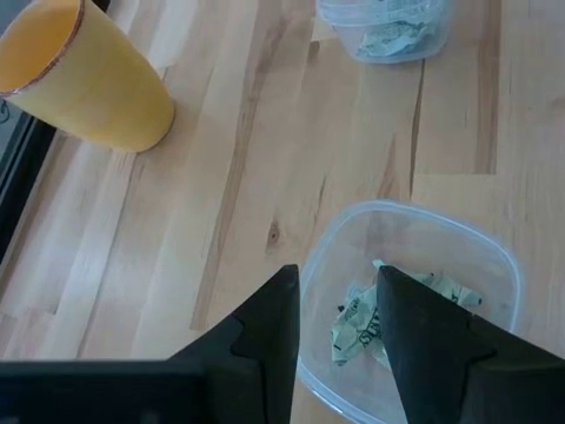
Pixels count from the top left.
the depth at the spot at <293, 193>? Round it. 25 centimeters from the camera.
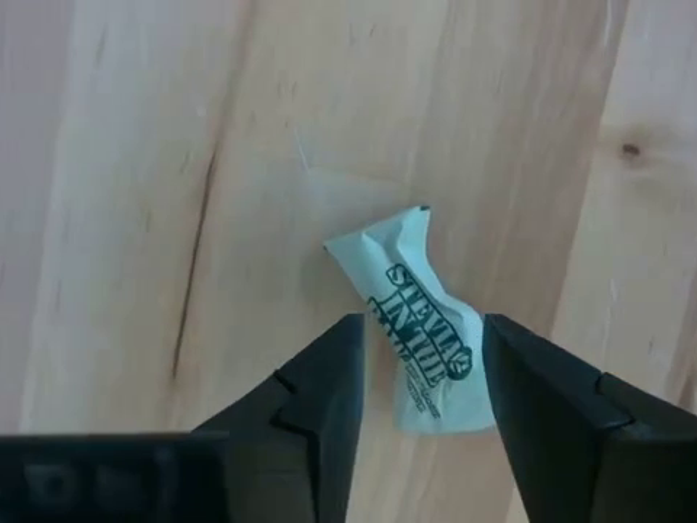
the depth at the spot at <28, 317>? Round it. 13 centimeters from the camera.
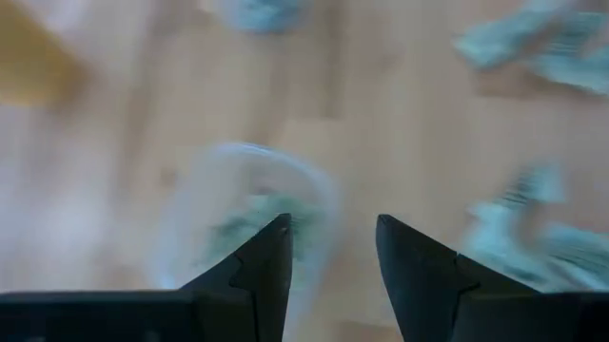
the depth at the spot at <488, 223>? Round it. 17 centimeters from the camera.
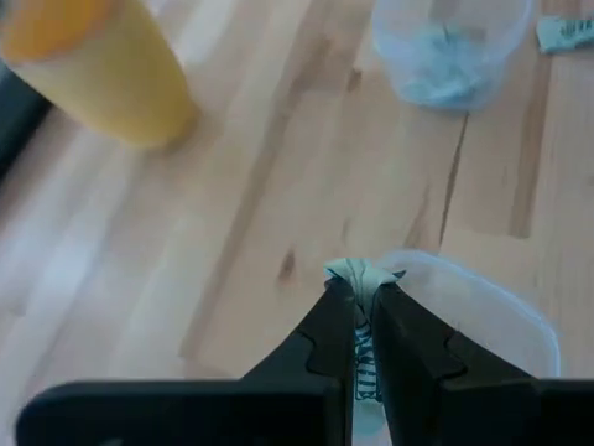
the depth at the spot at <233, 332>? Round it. 23 centimeters from the camera.
